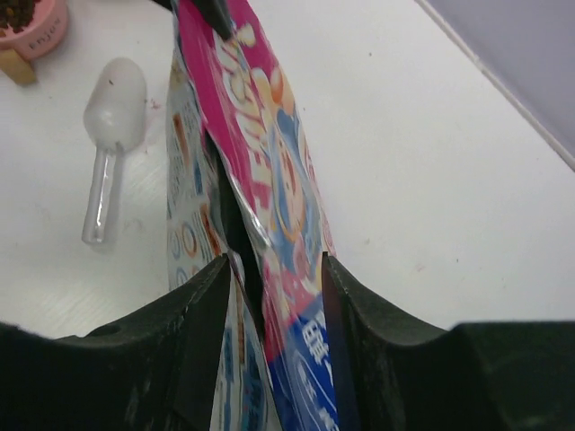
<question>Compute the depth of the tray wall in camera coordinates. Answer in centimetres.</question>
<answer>no tray wall in this image</answer>
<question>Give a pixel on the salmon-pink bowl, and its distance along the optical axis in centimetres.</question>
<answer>[48, 37], 39 cm</answer>
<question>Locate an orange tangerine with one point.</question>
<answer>no orange tangerine in view</answer>
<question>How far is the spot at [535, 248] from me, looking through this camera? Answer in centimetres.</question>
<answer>about 53 cm</answer>
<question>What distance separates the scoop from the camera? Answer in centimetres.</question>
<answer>about 40 cm</answer>
